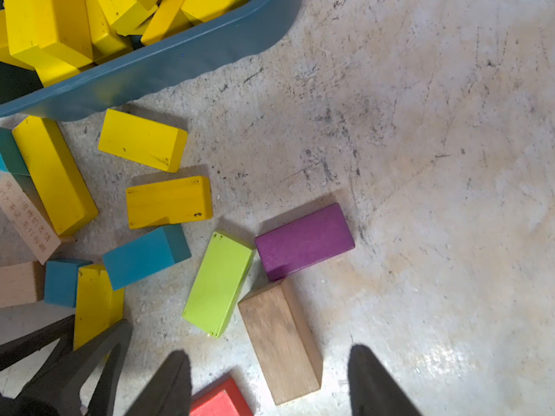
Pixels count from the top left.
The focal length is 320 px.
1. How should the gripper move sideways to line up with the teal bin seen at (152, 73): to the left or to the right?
left
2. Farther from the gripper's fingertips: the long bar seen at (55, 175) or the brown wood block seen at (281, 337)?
long bar
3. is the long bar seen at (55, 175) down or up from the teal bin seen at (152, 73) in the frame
down
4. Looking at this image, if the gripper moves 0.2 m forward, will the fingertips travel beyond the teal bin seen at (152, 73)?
yep
